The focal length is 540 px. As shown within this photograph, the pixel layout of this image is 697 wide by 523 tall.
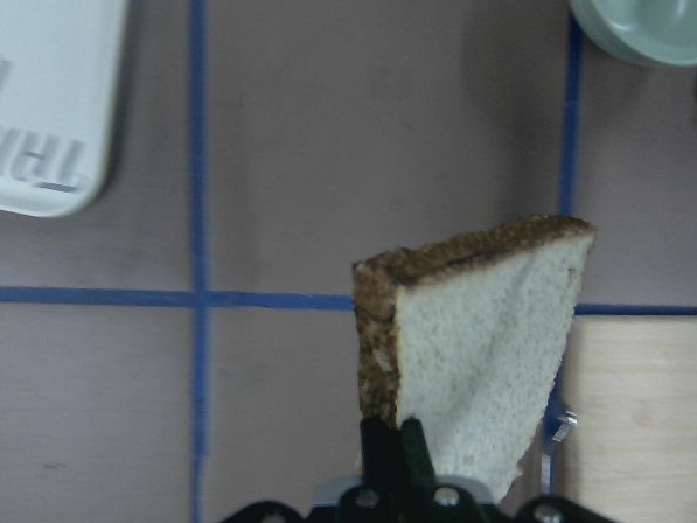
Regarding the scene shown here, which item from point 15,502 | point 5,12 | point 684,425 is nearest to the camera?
point 5,12

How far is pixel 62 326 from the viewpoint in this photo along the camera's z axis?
0.332m

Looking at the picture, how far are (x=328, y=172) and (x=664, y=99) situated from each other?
0.230m

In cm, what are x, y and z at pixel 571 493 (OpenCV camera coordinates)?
(15.3, 16.0, 37.3)

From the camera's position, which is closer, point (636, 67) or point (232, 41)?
point (232, 41)

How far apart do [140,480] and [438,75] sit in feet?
1.048

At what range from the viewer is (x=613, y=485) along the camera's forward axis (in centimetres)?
36.7

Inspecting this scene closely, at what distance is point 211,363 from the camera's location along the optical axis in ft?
1.131

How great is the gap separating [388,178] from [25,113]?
0.711 ft

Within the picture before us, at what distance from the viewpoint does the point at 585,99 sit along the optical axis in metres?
0.352

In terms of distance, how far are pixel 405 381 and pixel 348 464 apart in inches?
9.39

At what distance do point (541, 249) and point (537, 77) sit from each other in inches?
8.24

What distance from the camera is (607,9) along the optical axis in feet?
1.112

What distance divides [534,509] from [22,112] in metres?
0.333

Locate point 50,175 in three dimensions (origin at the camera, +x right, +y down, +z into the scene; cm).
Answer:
(-17.5, -5.0, 31.8)

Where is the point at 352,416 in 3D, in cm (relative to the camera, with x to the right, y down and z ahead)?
(0.2, 10.2, 36.0)

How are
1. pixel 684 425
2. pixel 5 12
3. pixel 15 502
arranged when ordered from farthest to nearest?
pixel 684 425 → pixel 15 502 → pixel 5 12

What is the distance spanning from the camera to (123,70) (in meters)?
0.317

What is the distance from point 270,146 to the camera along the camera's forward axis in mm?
333

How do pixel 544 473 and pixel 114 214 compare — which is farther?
pixel 544 473

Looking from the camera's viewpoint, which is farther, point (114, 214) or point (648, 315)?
point (648, 315)

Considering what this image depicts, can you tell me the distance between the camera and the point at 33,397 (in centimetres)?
33.5

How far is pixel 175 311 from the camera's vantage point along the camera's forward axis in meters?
0.338
